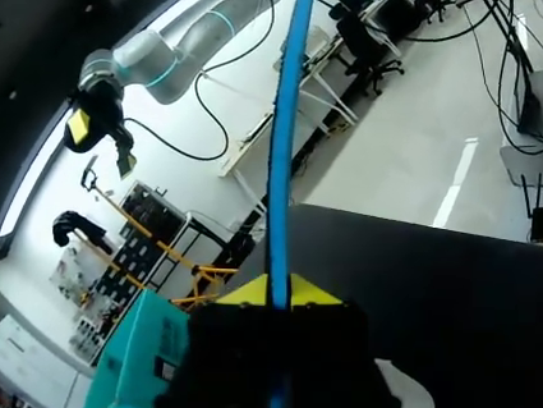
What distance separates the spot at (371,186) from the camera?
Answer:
Estimated at 1.85 m.
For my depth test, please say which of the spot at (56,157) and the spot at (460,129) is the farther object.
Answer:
The farther one is the spot at (56,157).
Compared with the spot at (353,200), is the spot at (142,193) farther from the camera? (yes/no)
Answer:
Yes
